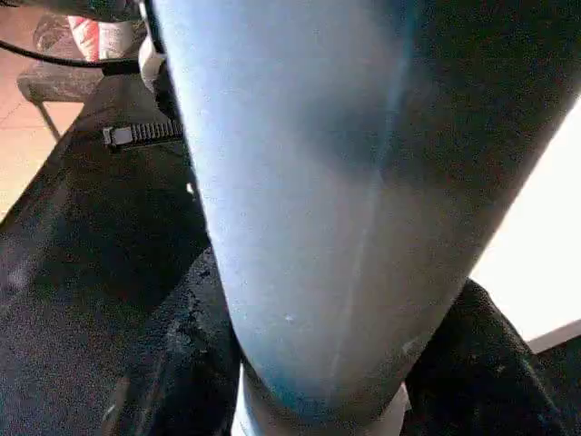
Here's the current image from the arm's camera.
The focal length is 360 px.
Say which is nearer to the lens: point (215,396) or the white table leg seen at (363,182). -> white table leg seen at (363,182)
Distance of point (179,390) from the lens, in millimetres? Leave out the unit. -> 60
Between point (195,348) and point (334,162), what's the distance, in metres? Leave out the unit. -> 0.045
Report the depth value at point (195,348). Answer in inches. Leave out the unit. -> 2.6
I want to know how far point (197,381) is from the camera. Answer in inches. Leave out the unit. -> 2.5
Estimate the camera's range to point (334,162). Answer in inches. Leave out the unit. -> 1.7
